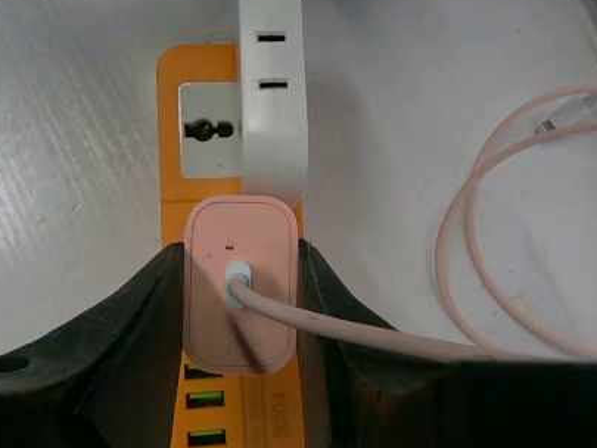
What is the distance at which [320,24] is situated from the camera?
237 millimetres

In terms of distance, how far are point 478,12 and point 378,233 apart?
4.17 inches

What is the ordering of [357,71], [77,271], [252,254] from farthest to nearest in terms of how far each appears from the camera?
[357,71] → [77,271] → [252,254]

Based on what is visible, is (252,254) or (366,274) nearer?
(252,254)

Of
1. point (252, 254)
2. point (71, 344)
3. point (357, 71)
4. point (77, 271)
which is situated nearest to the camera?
point (71, 344)

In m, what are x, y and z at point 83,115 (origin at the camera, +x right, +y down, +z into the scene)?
(-0.084, -0.042, 0.220)

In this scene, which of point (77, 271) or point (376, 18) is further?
point (376, 18)

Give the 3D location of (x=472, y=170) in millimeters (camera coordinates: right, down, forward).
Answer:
(72, -23, 245)

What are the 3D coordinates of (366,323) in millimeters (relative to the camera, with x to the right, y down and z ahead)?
(11, 17, 101)

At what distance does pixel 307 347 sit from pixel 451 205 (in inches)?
6.75

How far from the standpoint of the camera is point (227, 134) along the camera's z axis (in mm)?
194

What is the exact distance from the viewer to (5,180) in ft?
0.702

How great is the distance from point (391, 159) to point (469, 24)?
0.228 feet

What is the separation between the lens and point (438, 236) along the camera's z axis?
241 millimetres

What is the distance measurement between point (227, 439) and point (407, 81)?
0.700 ft

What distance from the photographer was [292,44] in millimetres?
155

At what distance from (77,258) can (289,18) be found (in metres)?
0.124

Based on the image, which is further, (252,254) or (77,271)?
(77,271)

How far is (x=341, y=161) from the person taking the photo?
9.29 inches

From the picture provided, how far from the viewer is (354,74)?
0.239 meters

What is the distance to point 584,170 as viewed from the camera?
0.830 ft

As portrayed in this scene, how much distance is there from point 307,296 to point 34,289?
13.4 cm

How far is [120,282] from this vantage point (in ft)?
0.719
